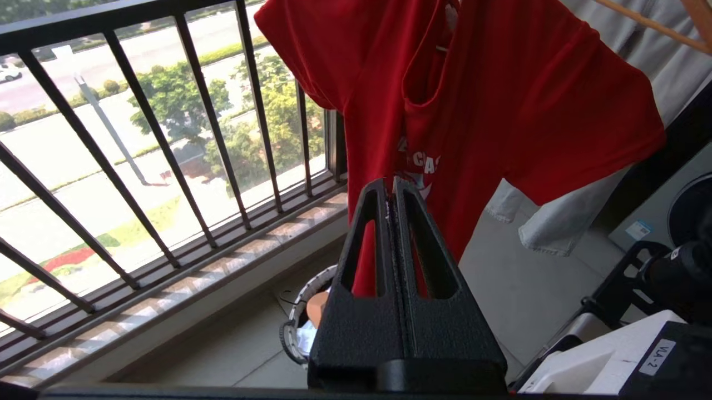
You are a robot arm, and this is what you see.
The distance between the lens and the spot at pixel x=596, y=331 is 44 cm.
